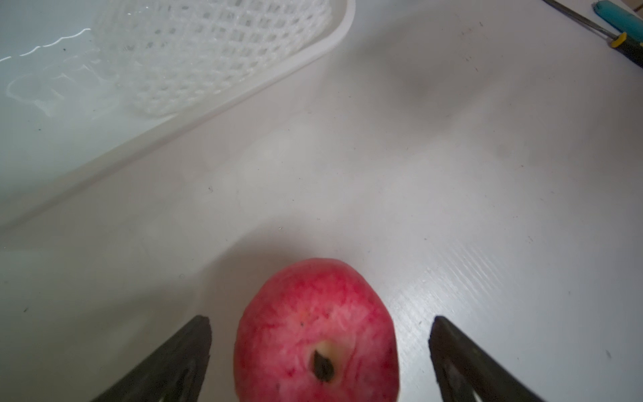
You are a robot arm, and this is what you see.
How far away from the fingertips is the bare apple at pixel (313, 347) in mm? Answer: 17
